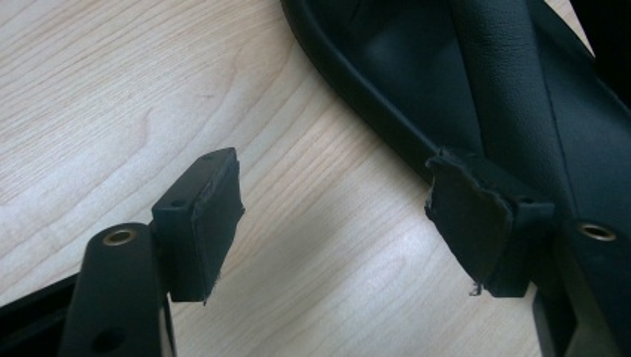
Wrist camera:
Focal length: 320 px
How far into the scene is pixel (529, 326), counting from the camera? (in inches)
I'd say 6.1 inches.
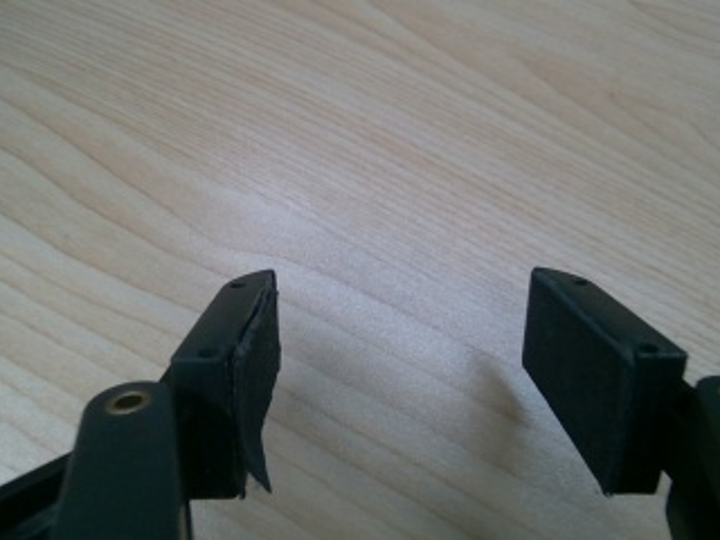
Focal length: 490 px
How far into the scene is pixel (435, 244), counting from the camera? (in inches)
I'd say 5.2 inches.
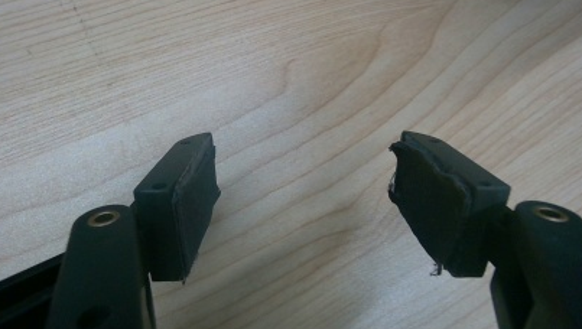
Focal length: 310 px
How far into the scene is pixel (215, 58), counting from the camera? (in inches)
I'd say 5.2 inches.
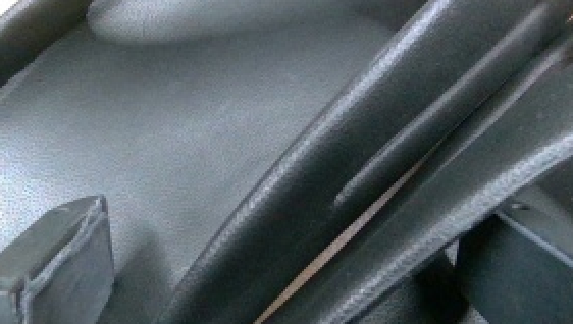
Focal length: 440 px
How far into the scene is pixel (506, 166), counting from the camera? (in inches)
I'd say 3.0 inches.
